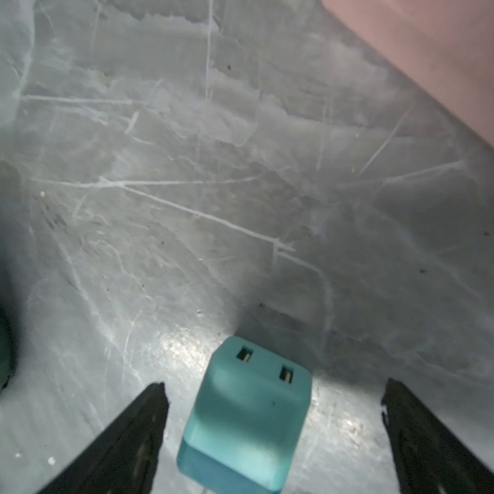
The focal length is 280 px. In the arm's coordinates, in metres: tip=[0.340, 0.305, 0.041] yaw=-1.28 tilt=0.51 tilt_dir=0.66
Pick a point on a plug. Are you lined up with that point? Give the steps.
Plug: at (247, 422)
Going straight down, the gripper lands at: (269, 398)
Gap right in the image ≈ -0.006 m
Gap up in the image ≈ -0.007 m
Image right, in the arm's axes = (cos(yaw), sin(yaw)) = (cos(-1.28), sin(-1.28)) = (0.287, -0.958)
Image up, in the arm's axes = (-sin(yaw), cos(yaw)) = (0.958, 0.287)
Move = gap right * image right + gap up * image up = -0.006 * (0.287, -0.958) + (-0.007) * (0.958, 0.287) = (-0.008, 0.004) m
New position = tip + move = (0.340, 0.305) + (-0.008, 0.004) = (0.332, 0.309) m
Distance to move = sqrt((-0.008)^2 + 0.004^2) = 0.009 m
Lined up (within 0.02 m)? 0.009 < 0.02, so yes
